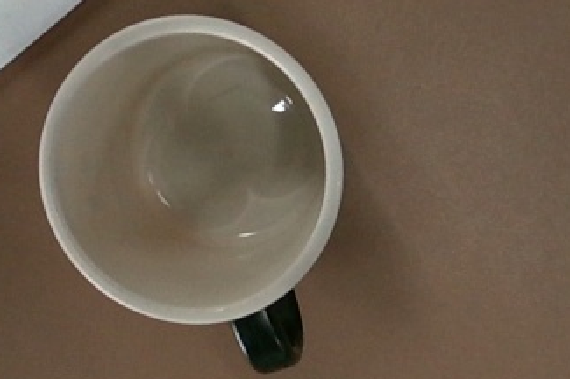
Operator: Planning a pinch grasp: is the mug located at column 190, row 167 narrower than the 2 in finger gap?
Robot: no
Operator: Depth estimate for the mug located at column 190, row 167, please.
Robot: I'd say 293 mm.
